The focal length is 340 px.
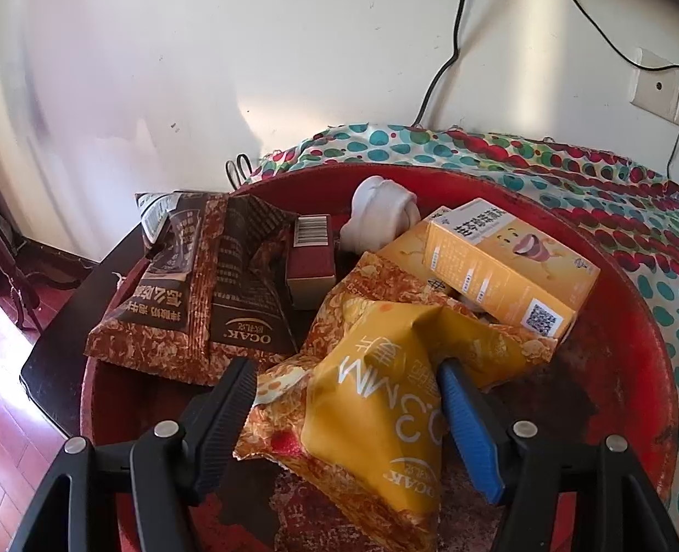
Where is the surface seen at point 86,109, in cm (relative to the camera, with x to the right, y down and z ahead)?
(-60.9, -39.3, 56.4)

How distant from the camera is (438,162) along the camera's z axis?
1.161 feet

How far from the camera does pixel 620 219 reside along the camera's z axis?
0.28m

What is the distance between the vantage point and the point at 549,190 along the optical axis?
0.31 meters

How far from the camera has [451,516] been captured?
11.6 cm

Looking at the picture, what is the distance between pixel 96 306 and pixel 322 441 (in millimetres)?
472

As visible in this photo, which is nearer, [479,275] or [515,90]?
[479,275]

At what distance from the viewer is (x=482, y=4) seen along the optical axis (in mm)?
281

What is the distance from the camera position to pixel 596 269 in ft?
0.43

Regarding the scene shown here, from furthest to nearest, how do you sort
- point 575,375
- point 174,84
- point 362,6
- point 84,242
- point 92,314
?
point 84,242 → point 174,84 → point 92,314 → point 362,6 → point 575,375

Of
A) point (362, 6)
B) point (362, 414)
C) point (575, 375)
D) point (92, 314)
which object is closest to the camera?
point (362, 414)

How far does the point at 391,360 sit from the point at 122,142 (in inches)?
30.84

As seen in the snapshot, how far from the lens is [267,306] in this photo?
0.530 ft

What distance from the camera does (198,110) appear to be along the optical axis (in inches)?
19.82

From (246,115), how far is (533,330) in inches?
20.30

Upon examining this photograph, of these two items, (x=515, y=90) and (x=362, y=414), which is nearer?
(x=362, y=414)

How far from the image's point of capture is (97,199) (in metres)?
0.78

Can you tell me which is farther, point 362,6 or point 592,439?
point 362,6

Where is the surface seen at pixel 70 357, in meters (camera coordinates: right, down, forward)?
(-0.369, 0.114, 0.344)

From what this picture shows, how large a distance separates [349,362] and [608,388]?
17.1cm

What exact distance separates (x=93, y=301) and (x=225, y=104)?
1.250 feet

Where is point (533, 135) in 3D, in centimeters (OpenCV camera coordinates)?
(26.3, -19.0, 37.5)

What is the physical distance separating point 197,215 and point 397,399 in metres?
0.12
